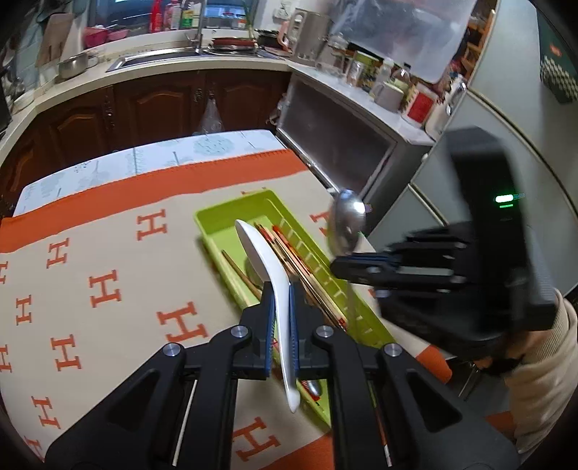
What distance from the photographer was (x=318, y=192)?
401 millimetres

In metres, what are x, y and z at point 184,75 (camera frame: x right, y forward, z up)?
(-0.370, 0.630, 0.567)

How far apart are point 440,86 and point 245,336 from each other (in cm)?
82.8

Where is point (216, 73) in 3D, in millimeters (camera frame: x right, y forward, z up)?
(-260, 695, 600)

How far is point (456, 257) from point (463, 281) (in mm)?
24

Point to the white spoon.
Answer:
(260, 253)

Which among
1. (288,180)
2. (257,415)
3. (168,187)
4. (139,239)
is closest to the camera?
(257,415)

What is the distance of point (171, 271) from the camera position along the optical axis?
24.8cm

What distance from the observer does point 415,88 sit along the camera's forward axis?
21.85 inches

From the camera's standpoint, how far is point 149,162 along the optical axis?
0.37 meters

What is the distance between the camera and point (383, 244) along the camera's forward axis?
0.70m

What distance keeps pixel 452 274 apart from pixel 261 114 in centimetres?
103.7

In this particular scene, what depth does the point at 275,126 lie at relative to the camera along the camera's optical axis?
3.364 ft

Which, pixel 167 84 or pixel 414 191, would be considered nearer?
pixel 414 191

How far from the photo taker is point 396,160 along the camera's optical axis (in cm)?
56.3

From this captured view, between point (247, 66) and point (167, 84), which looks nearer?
point (167, 84)

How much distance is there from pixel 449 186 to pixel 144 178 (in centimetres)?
69.2

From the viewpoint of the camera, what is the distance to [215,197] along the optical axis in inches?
13.40
